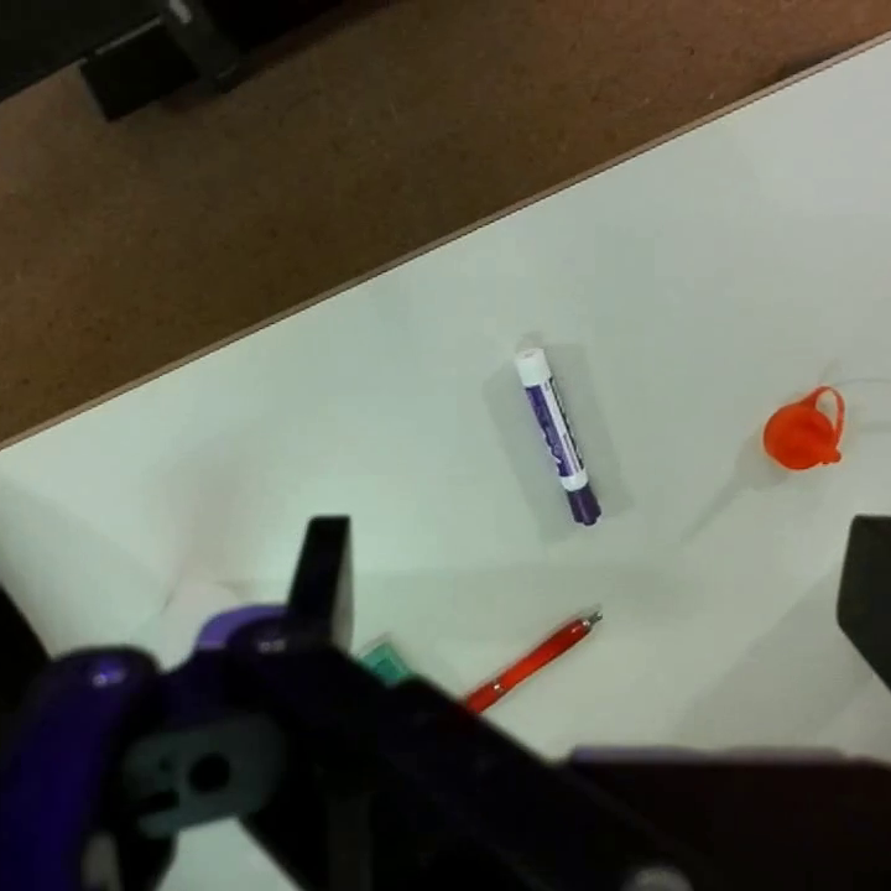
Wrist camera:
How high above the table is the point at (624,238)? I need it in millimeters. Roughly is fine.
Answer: Its height is 0 mm.
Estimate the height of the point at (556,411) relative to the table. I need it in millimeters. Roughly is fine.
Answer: It's 19 mm up.
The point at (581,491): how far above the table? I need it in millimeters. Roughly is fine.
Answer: It's 16 mm up.
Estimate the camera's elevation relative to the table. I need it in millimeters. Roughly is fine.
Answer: It's 545 mm up.
